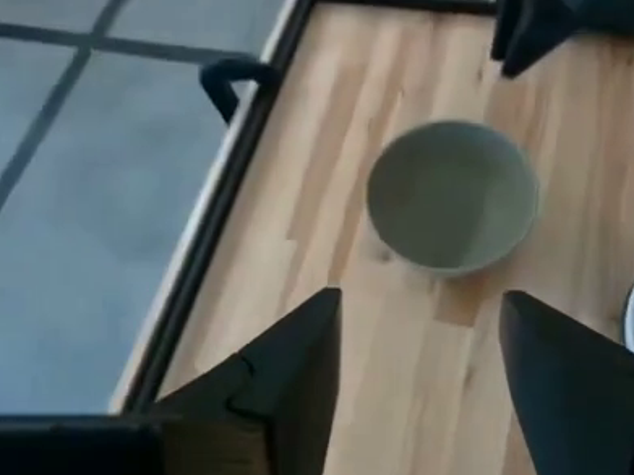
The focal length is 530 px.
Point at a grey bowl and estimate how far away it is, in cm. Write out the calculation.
Position in the image: (453, 196)
Endpoints: (367, 196), (537, 196)
Size in the image = 537 - 367 = 170 px
True size ≈ 14.9 cm
Distance from the camera = focal length * true size / size in the image = 530 * 14.9 / 170 = 46.5 cm
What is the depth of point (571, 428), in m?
0.077
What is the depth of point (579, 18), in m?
0.375
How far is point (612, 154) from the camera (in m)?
0.534
